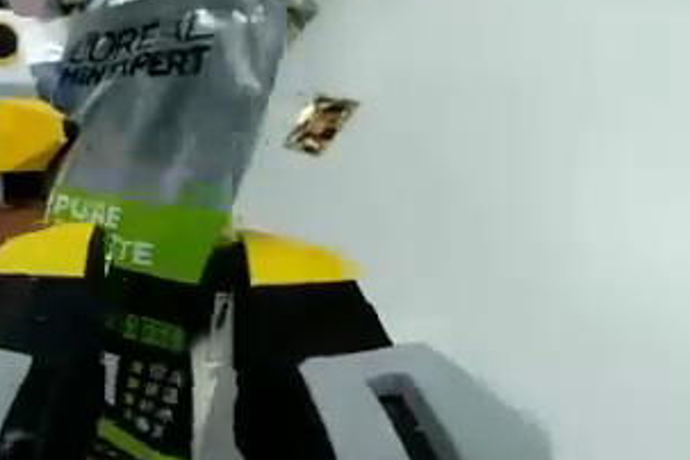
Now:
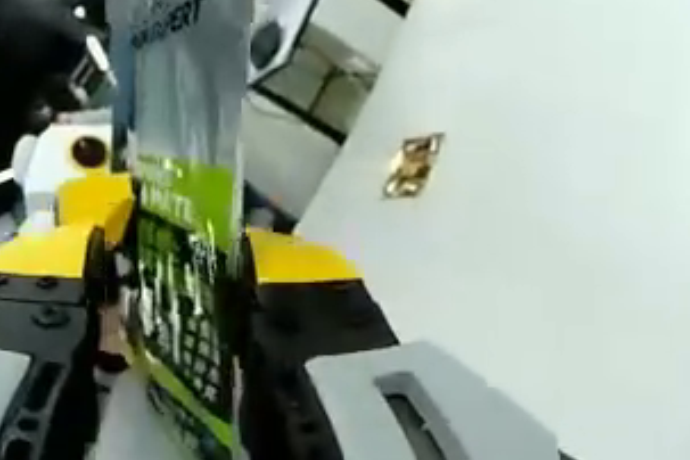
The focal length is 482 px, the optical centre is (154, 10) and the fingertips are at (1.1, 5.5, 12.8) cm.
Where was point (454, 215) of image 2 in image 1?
[355, 179]
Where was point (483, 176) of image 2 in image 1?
[391, 151]
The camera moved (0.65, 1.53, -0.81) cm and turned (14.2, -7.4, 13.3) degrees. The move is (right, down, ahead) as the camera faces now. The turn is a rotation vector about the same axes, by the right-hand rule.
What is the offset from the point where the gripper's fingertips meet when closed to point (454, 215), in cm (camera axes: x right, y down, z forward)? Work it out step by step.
Match in image 1: (355, 179)
Lens distortion: too large to triangulate
Estimated depth ≈ 27.0 cm
Right of the camera ≈ 21.1 cm
Down from the camera ≈ 14.4 cm
Offset = (right, down, depth) − fingertips = (21.1, 14.4, 27.0) − (1.1, 5.5, 12.8) = (20.0, 8.9, 14.2) cm
Between the fingers? no
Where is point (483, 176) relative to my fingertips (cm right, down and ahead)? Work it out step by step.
Match in image 1: (391, 151)
Lens distortion: too large to triangulate
Estimated depth ≈ 26.4 cm
Right of the camera ≈ 22.9 cm
Down from the camera ≈ 11.5 cm
Offset = (right, down, depth) − fingertips = (22.9, 11.5, 26.4) − (1.1, 5.5, 12.8) = (21.8, 6.0, 13.6) cm
Between the fingers? no
